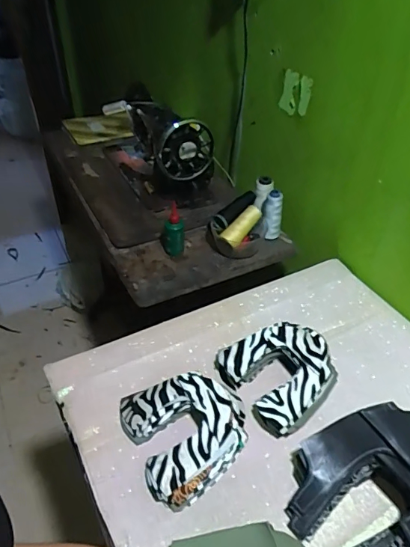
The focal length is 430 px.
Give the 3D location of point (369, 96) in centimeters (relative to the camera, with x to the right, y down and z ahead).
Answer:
(29.1, -31.3, 76.1)

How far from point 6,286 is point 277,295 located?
5.029ft

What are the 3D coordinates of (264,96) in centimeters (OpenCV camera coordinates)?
(13.8, -41.1, 100.0)

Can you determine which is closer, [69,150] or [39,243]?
[69,150]

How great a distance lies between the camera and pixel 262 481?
58.1 centimetres

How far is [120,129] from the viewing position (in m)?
1.37

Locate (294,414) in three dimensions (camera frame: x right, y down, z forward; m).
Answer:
(0.127, 0.200, 0.612)

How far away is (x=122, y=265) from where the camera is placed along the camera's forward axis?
0.90 m

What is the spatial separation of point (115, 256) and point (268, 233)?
345mm

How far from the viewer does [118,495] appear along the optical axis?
0.56 m

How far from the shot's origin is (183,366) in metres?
0.72

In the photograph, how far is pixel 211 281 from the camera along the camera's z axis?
91.0 centimetres

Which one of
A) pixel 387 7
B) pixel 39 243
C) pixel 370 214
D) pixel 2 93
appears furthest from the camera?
pixel 2 93

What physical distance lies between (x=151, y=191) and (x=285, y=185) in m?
0.34

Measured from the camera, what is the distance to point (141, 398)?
2.102 feet

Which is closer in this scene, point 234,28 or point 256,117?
point 234,28

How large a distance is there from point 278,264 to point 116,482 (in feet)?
1.84

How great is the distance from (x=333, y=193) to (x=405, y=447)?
0.51m

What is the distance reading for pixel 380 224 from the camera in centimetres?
78.4

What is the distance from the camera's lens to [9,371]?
5.180 ft

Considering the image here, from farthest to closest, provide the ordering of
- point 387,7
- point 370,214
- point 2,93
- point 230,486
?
point 2,93, point 370,214, point 387,7, point 230,486

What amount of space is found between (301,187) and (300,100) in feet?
0.72

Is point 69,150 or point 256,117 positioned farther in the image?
point 69,150
